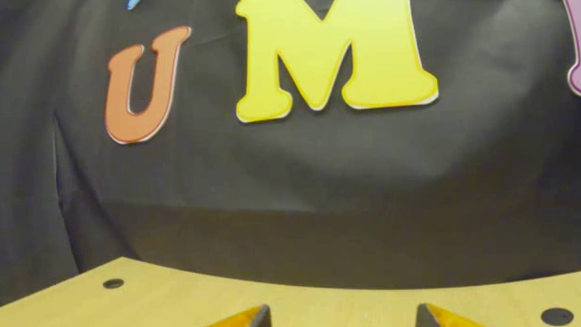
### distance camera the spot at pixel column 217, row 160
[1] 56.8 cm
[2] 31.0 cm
[1] 56.8 cm

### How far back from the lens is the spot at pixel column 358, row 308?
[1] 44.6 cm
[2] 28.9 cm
[1] 44.6 cm

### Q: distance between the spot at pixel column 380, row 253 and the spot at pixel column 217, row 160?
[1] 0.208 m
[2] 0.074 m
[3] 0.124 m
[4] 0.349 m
[4] 0.349 m

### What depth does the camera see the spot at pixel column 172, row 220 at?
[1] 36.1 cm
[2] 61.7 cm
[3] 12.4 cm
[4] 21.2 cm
[2] 61.7 cm

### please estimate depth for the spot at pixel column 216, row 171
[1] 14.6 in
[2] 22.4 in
[2] 22.4 in

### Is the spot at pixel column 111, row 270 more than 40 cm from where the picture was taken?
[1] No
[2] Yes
[2] Yes

